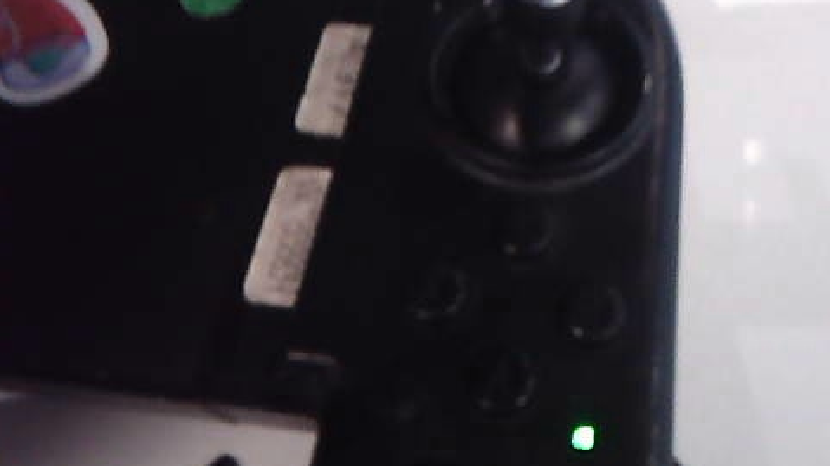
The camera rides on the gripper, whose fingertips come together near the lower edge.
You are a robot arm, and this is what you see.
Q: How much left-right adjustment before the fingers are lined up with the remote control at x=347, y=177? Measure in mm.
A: left: 14 millimetres
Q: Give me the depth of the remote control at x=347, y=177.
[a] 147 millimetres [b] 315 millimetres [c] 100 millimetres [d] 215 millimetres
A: c
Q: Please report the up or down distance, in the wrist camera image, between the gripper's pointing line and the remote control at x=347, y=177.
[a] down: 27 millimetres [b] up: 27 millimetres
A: b
